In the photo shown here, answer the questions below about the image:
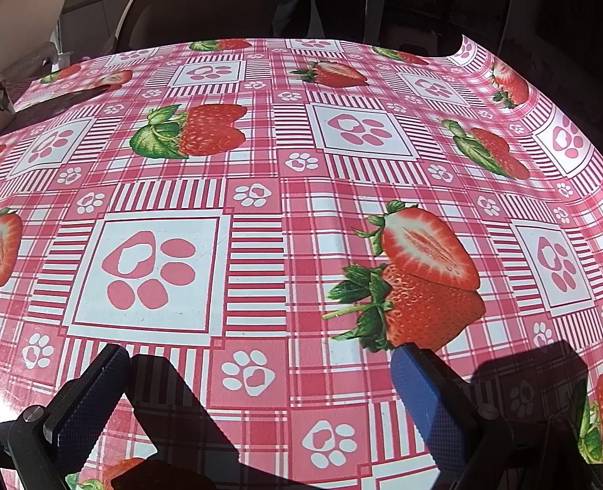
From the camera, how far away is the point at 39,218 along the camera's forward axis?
149 millimetres

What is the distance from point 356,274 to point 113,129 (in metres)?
0.23

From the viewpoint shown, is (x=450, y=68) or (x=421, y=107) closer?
(x=421, y=107)

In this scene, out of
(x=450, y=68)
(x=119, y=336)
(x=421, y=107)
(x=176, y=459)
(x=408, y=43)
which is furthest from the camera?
(x=408, y=43)

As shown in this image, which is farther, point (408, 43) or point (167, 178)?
point (408, 43)

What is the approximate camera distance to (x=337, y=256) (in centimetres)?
15.6

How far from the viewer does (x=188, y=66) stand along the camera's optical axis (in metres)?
0.32

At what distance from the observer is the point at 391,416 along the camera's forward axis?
0.11 metres

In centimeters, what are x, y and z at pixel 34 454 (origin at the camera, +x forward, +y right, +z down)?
(3.7, -5.8, 4.8)

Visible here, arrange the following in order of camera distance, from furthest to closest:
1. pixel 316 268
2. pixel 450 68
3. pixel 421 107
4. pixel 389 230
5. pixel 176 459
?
pixel 450 68
pixel 421 107
pixel 389 230
pixel 316 268
pixel 176 459

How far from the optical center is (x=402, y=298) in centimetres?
14.6

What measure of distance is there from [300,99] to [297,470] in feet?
0.91

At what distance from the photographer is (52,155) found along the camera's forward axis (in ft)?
0.63

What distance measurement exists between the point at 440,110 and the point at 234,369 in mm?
325

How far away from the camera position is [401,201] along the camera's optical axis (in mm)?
189

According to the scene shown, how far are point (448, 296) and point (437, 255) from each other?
0.03m

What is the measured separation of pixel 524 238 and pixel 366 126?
155 mm

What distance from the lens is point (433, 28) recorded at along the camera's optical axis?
1301 mm

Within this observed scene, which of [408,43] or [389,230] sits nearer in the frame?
[389,230]

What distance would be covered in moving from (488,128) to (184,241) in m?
0.34

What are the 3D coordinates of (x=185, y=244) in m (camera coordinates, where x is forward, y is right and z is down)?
(0.151, -0.059, 0.000)

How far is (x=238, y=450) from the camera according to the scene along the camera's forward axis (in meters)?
0.10

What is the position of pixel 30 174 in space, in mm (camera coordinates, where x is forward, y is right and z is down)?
(175, -217, -62)
